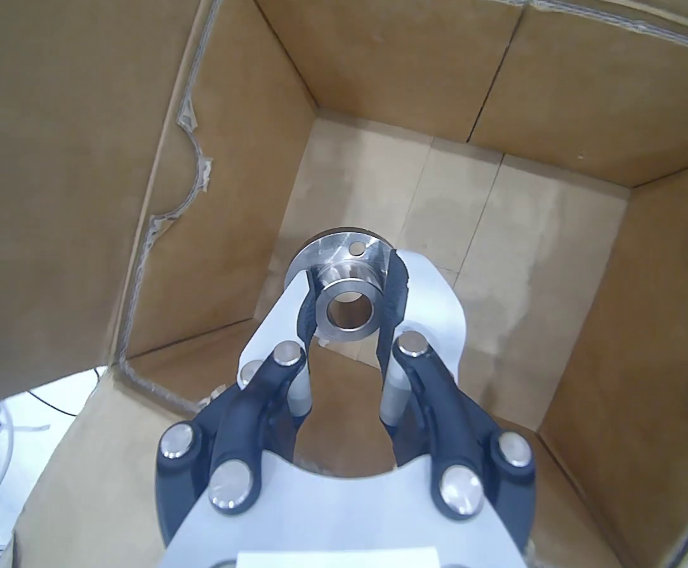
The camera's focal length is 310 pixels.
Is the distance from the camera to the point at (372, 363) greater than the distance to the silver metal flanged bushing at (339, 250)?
Yes

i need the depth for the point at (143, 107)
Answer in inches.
5 in

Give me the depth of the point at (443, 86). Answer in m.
0.20 m

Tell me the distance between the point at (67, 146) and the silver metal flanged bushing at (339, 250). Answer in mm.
111 mm

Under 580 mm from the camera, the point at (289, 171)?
Yes

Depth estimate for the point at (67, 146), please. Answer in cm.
11 cm

